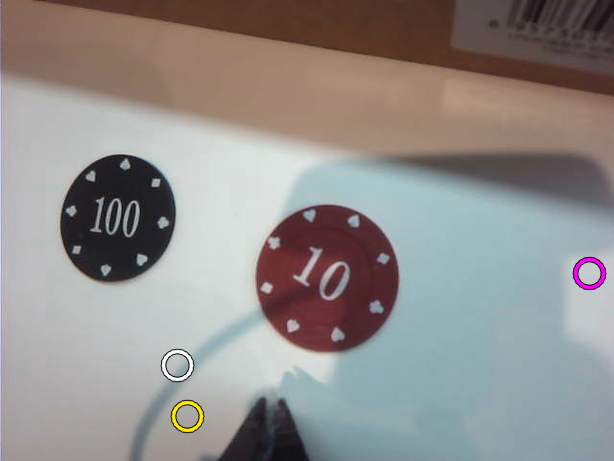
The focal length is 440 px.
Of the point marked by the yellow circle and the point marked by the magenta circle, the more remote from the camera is the point marked by the yellow circle.
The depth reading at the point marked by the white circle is 0.124 metres.
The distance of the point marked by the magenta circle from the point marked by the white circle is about 0.108 metres.
